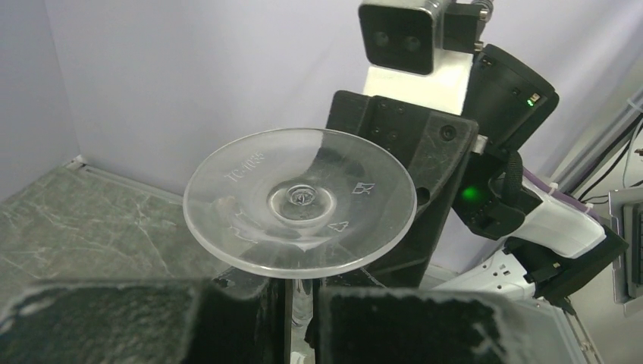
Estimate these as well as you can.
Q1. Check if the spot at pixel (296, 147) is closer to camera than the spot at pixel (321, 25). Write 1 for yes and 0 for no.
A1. 1

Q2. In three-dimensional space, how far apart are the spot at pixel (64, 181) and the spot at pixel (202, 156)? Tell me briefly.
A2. Just about 0.303 m.

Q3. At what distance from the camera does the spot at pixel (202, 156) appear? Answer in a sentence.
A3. It's about 0.733 m away.

